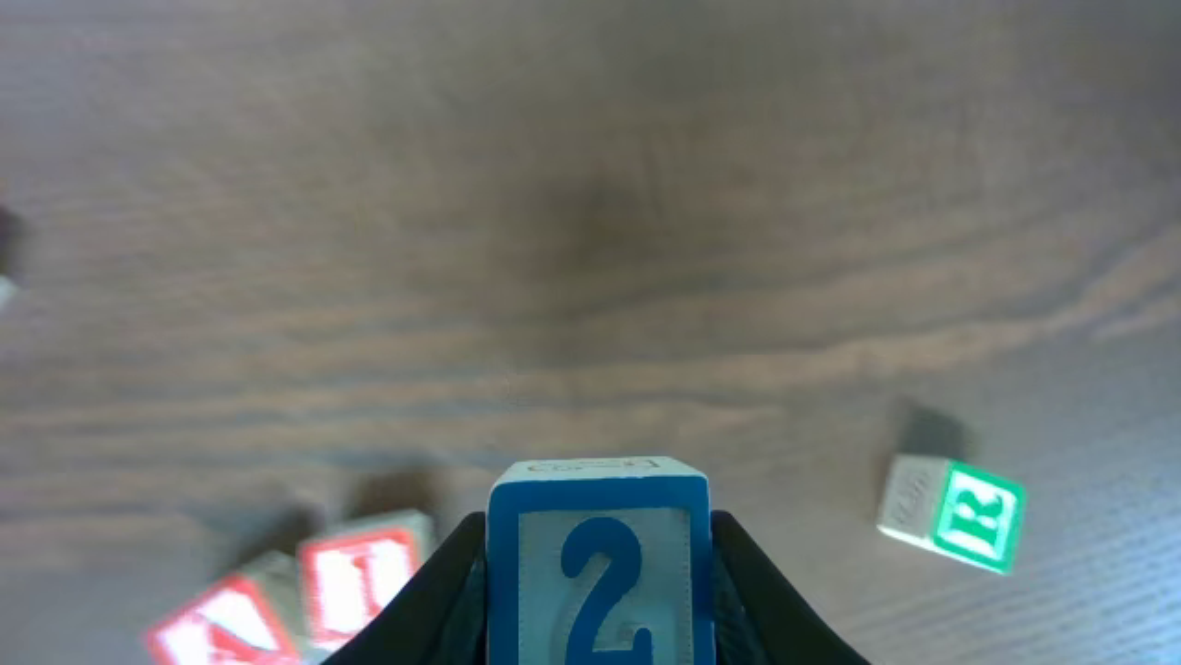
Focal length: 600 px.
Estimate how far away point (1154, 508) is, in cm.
23.7
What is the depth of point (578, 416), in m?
0.216
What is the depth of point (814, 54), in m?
0.248
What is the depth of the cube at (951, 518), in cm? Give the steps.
Physical size ≈ 3.1 cm
Edge pixels: (940, 553), (969, 466)
Size in the image = √((969 − 940)² + (553 − 466)²) = 92 px
Depth = focal length × physical size ÷ size in the image = 600 × 3.1 ÷ 92 = 20.2 cm
